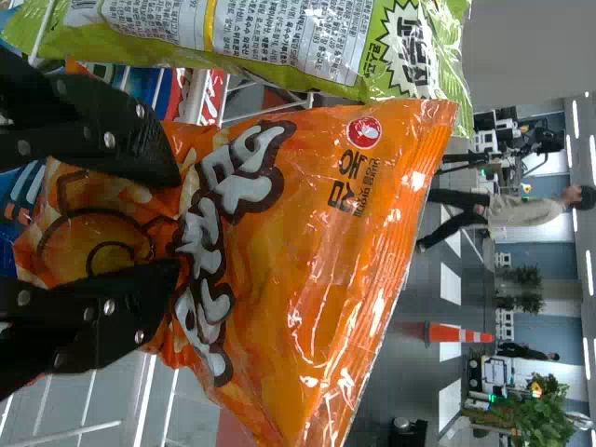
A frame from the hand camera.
**What distance separates the point at (425, 78) from the camera? In m, please.**
0.173 meters

**Are the camera and the orange bag near (307, 243) separated by more than 0.097 meters?**
yes

**The point at (284, 141) is how far from the camera? In m, please.**
0.138 meters

**Looking at this photo, what's the depth of the point at (256, 209)? In m, please.**
0.128 meters

**Estimate the real-world distance between the orange bag near (307, 243) and the point at (381, 85). In m, please.**
0.094 meters

**If you stretched a string from the point at (421, 25) straight to the point at (425, 78), how long would it be? In m, please.**
0.028 meters

**Tell me the distance from the viewpoint to the point at (372, 236). In m, please.**
0.132 meters

